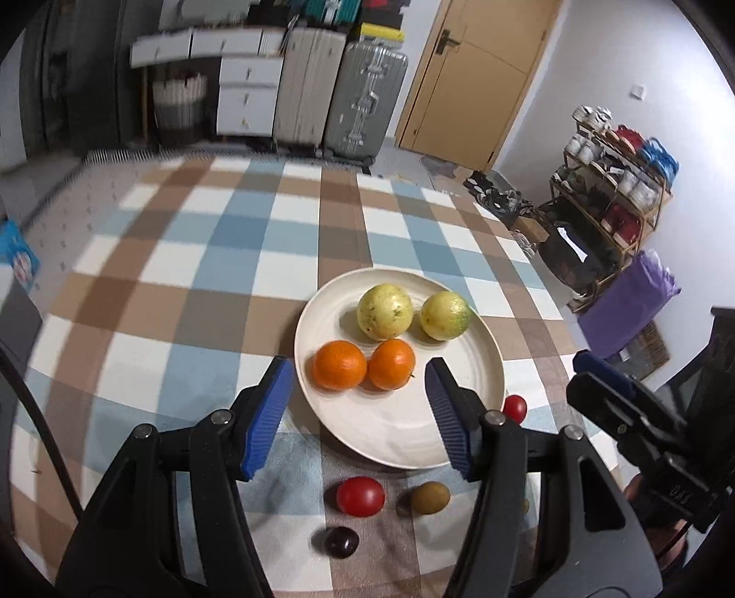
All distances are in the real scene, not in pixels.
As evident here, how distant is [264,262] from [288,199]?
13.5 cm

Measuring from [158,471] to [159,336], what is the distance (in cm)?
19.6

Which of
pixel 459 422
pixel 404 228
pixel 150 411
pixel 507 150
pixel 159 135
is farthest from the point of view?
pixel 507 150

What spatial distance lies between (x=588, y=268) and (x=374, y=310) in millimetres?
952

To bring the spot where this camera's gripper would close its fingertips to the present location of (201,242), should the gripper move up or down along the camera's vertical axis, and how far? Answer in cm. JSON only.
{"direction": "up", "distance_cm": 8.7}

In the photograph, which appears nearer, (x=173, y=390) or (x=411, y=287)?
(x=173, y=390)

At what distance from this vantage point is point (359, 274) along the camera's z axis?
0.923ft

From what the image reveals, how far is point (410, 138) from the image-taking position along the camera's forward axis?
2021mm

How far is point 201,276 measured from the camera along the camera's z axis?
0.851 feet

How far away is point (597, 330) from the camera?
103.6 cm

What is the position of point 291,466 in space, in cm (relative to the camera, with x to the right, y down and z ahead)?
(-4.8, 12.7, 17.0)

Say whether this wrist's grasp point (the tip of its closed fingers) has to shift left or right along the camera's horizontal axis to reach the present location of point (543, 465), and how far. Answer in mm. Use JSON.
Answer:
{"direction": "right", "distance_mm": 57}

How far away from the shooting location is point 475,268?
0.39 meters

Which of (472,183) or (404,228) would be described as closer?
(404,228)

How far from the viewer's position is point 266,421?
0.08 m

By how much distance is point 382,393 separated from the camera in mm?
225

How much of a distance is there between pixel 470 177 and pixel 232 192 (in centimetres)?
196.7

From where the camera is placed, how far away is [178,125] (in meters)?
1.22

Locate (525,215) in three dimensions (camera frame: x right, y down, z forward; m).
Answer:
(1.102, -0.484, 1.596)

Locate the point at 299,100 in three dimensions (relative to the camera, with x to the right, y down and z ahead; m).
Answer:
(-0.330, -1.032, 1.285)

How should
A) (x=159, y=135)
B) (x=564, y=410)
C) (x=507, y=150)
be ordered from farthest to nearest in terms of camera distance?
(x=507, y=150), (x=159, y=135), (x=564, y=410)

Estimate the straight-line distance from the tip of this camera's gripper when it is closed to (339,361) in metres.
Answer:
0.07

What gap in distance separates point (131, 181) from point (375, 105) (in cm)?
136.0

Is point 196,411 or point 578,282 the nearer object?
point 196,411

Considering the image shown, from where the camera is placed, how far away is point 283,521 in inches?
5.48

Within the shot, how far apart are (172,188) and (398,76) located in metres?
1.41

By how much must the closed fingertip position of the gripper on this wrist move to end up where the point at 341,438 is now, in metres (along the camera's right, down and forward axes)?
(-0.012, 0.065, 0.038)
